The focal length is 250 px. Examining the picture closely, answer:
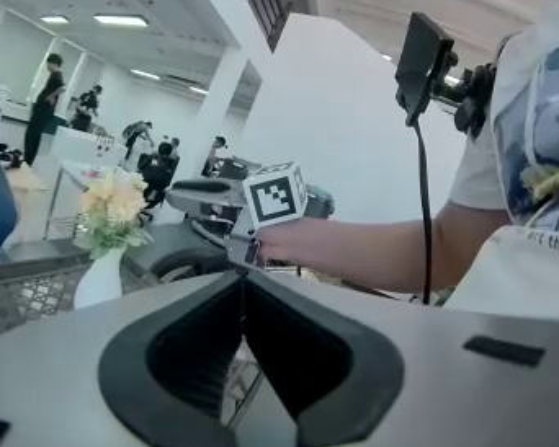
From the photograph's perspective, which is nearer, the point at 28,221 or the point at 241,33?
the point at 28,221

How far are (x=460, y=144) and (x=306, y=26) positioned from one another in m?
2.867

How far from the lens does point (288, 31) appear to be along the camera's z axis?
3.099 meters

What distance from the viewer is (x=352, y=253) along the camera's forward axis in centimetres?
36.6

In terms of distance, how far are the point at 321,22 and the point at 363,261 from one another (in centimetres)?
411.5

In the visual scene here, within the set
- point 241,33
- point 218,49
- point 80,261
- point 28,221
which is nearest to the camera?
point 80,261

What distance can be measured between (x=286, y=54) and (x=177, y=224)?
2950 millimetres

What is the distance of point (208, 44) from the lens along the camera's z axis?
2.964 metres

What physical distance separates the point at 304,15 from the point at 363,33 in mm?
3846

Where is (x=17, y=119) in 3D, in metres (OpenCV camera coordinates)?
(-6.194, -2.029, 3.525)

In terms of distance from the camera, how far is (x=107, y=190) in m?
0.391

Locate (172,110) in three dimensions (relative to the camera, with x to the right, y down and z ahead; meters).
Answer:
(-2.773, -2.881, 5.532)

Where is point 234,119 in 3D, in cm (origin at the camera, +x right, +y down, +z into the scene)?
(-99.4, -234.0, 519.8)

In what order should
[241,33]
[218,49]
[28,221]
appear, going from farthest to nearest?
1. [218,49]
2. [241,33]
3. [28,221]

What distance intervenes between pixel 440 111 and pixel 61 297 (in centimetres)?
412.9

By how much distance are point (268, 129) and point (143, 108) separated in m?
4.553

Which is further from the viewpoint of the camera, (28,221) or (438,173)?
(438,173)

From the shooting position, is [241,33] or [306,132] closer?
[241,33]

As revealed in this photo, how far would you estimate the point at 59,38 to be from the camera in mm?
3317

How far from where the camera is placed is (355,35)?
2.968 meters

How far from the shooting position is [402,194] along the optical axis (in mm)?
3221

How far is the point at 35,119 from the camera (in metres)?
2.342

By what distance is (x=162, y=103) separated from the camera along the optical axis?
5.527 metres
